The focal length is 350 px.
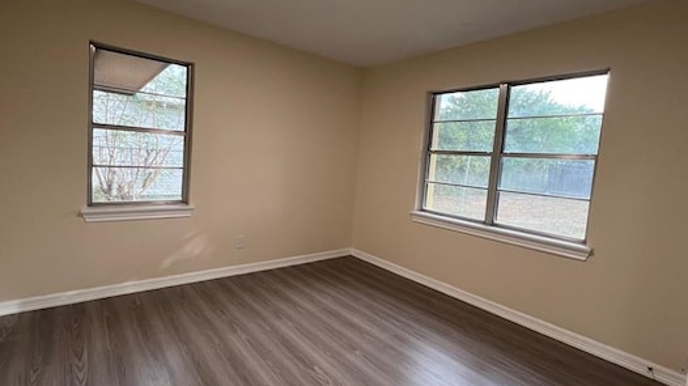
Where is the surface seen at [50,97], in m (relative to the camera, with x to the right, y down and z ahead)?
(-2.13, -0.69, 2.42)

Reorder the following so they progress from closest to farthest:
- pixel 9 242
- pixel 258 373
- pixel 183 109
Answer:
pixel 258 373, pixel 9 242, pixel 183 109

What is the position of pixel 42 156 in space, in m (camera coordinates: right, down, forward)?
(-2.19, -0.27, 2.45)

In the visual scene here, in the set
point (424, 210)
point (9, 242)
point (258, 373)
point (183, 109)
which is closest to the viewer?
point (258, 373)

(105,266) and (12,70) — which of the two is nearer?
(12,70)

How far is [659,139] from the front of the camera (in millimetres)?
2255

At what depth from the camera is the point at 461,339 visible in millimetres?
2612

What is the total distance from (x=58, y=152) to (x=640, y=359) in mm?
4283

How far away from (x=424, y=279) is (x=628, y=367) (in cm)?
168

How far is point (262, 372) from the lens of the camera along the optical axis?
2.06m

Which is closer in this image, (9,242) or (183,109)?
(9,242)

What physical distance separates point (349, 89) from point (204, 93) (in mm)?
1803

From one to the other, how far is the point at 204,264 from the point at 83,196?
1195 mm

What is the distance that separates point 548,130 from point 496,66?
2.37 ft

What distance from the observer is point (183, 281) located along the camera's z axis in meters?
3.24

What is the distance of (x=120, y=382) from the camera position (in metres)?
1.87

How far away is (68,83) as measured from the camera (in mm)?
2477

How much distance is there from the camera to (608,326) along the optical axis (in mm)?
2495

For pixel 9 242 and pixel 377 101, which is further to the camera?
pixel 377 101

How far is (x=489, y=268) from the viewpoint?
3.13m

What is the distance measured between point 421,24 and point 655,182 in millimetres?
1980

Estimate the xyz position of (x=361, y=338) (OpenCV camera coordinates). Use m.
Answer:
(0.12, 1.04, 2.54)

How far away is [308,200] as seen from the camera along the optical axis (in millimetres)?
4099
